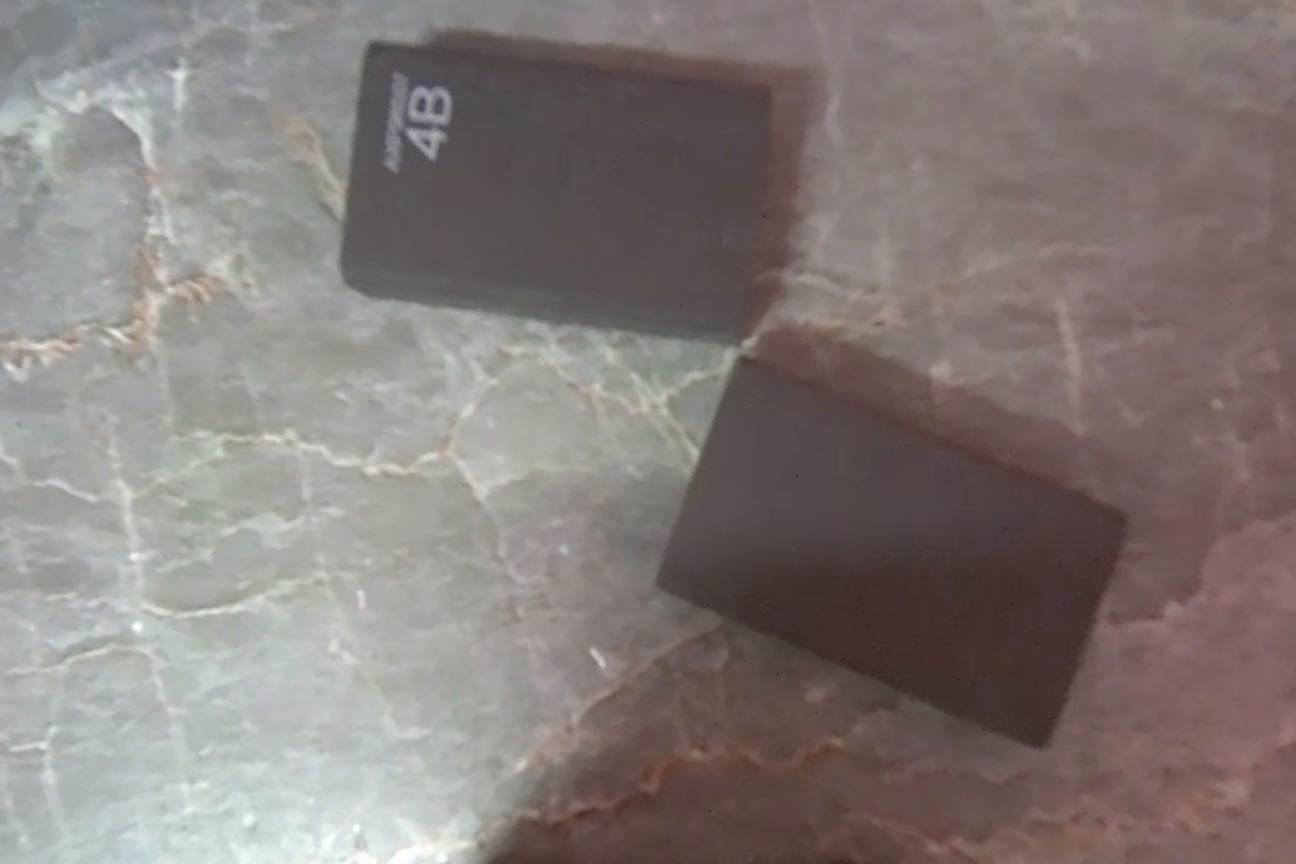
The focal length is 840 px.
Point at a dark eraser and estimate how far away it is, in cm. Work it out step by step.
Position in the image: (557, 189)
Opposite edges: (351, 165), (761, 215)
Size in pixels = √((761 - 351)² + (215 - 165)²) = 413 px
Real size ≈ 4.4 cm
Distance = focal length × real size / size in pixels = 840 × 4.4 / 413 = 8.9 cm
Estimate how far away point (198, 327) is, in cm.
10.1
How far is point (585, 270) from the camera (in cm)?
9.0
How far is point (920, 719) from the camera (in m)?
0.098
